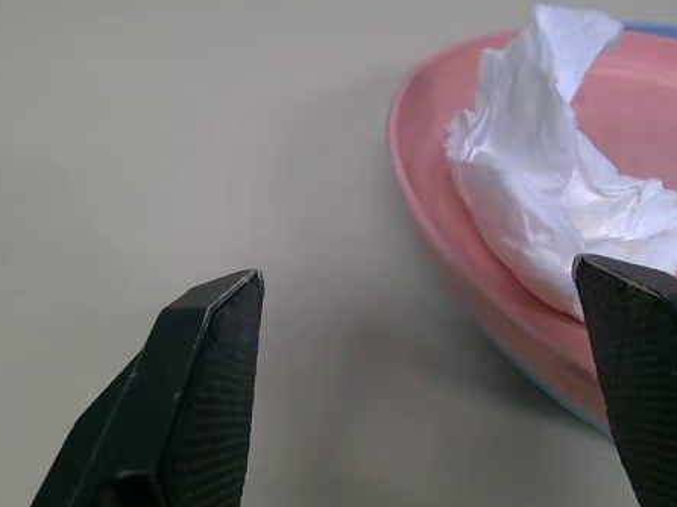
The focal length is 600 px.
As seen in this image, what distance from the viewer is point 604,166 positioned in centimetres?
15.6

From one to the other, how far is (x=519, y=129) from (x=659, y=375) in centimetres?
8.9

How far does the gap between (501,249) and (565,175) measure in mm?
24

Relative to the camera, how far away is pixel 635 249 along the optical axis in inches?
5.96

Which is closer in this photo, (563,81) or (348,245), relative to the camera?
(563,81)

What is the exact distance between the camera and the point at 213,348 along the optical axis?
0.074 m

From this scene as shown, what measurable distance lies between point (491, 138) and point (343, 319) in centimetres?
6.4

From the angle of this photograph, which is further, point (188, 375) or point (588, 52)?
point (588, 52)

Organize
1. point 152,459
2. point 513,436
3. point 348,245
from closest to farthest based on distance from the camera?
point 152,459 → point 513,436 → point 348,245

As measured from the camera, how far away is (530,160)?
0.483 ft

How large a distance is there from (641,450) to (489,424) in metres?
0.067

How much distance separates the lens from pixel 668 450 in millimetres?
70

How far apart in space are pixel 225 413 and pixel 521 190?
91 millimetres

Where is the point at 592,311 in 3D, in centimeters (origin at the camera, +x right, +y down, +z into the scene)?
(4.1, 0.9, 9.4)

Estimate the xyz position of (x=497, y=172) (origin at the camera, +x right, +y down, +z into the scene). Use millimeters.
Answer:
(39, -20, 143)

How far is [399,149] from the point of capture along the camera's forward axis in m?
0.177

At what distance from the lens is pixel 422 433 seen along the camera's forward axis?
140mm

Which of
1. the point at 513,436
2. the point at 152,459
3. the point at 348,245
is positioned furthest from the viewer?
the point at 348,245

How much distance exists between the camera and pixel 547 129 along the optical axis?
0.143 meters

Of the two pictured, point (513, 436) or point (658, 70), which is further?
point (658, 70)

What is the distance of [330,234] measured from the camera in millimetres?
199

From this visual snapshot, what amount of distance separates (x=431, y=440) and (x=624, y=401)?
0.063m

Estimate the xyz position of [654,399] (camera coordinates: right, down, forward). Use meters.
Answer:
(0.040, 0.018, 0.073)
